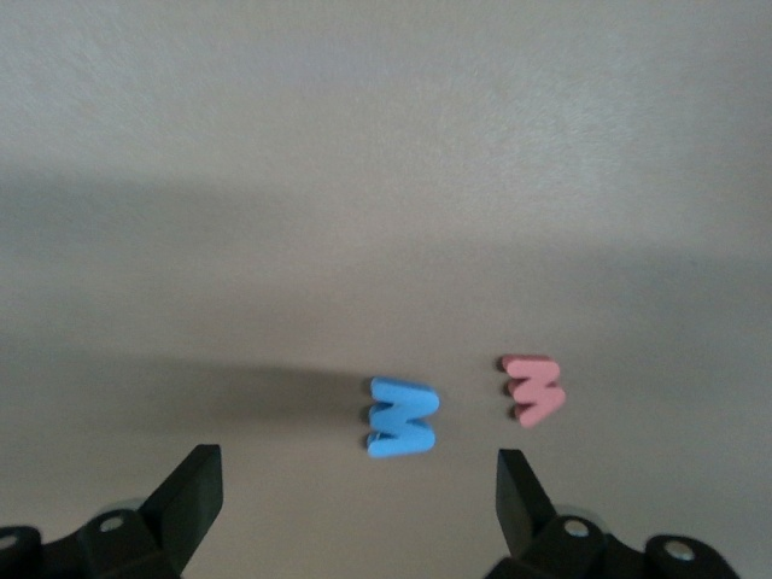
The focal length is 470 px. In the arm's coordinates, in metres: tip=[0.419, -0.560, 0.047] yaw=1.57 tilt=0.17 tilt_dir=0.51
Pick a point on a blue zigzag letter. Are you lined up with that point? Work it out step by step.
Blue zigzag letter: pixel (405, 403)
Going straight down, the gripper lands at: (357, 399)
Error right in the picture ≈ 0.022 m
Error up in the picture ≈ 0.001 m
Picture right, in the arm's axes = (cos(yaw), sin(yaw)) = (cos(1.57), sin(1.57)) = (0.001, 1.000)
Picture up, in the arm's axes = (-sin(yaw), cos(yaw)) = (-1.000, 0.001)
Move = error right × picture right + error up × picture up = 0.022 × (0.001, 1.000) + 0.001 × (-1.000, 0.001) = (-0.001, 0.022) m
Target = tip + move = (0.419, -0.560) + (-0.001, 0.022) = (0.418, -0.538) m
Length of the move = √((-0.001)² + 0.022²) = 0.022 m
Lined up (within 0.02 m)? 0.022 ≥ 0.02, so no
